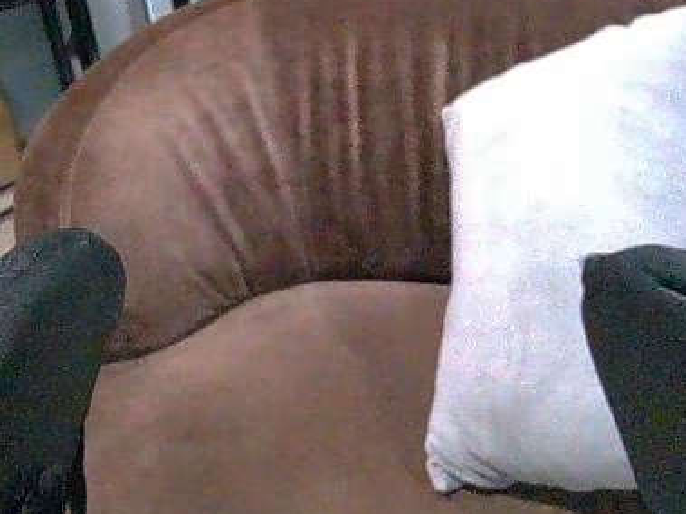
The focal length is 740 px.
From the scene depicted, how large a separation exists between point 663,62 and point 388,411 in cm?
38.6

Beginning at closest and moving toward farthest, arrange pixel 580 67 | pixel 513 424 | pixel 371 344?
pixel 513 424, pixel 580 67, pixel 371 344

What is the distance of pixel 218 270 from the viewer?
849mm

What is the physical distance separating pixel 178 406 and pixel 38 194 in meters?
0.26

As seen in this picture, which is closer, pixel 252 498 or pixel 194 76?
pixel 252 498

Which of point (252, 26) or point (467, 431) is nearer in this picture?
point (467, 431)

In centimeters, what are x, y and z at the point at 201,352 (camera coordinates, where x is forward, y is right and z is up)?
(79.9, -15.3, -10.3)

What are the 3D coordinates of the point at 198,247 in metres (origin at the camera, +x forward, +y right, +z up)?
(0.823, -0.163, 0.011)

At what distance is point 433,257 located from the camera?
2.830 ft

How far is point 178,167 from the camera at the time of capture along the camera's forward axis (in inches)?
31.39

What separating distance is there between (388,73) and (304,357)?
1.076 ft

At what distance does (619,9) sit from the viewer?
75.0cm

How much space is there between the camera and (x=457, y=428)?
583mm

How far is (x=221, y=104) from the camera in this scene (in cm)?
81.9

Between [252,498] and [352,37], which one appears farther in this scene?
[352,37]

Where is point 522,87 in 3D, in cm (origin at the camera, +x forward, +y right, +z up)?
(68.0, 16.4, 15.5)

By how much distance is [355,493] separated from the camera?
610mm

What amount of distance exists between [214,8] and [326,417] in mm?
488

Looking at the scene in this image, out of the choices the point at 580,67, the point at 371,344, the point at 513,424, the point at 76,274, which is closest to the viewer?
the point at 76,274

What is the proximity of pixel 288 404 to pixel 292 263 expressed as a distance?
232mm

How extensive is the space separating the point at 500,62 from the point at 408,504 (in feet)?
1.52

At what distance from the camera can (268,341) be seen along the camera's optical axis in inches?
31.49

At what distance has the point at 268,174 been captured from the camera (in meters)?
0.85
